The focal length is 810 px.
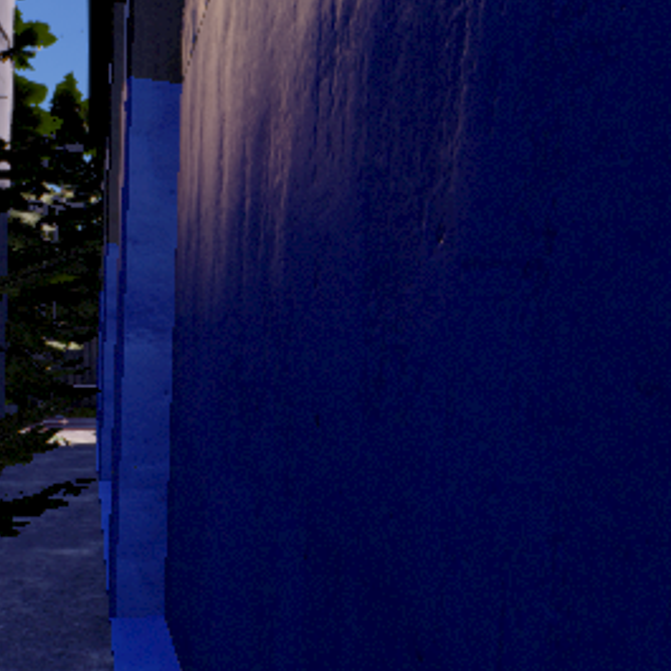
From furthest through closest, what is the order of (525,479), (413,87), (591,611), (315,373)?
(315,373) → (413,87) → (525,479) → (591,611)

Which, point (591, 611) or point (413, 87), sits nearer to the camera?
point (591, 611)

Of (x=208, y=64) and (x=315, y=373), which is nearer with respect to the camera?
(x=315, y=373)

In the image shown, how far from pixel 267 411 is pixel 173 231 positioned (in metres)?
4.58

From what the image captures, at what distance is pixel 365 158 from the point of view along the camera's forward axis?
2.41 metres

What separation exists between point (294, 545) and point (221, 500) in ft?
5.68

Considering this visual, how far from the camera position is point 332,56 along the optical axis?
9.24ft

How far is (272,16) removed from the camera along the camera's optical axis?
3846 millimetres

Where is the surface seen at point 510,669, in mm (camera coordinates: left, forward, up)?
(-319, 1425, -612)

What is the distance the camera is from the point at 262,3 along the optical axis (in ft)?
13.4

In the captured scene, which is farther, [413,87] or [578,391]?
[413,87]

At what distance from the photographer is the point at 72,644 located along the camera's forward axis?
673 centimetres

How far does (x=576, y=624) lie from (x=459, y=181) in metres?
0.96

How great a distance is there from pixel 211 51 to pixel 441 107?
14.2 feet

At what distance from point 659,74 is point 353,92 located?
4.91 ft

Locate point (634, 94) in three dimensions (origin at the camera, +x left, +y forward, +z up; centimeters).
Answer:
(-44, 123, 34)

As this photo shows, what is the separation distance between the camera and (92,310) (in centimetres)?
3933

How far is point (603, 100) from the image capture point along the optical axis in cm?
130

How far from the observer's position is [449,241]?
181 centimetres

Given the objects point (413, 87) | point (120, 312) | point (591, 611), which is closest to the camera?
point (591, 611)

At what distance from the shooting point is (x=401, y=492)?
6.50 ft

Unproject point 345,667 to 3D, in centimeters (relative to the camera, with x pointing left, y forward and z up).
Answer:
(-3, 231, -99)

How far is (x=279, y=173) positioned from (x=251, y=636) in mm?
2071
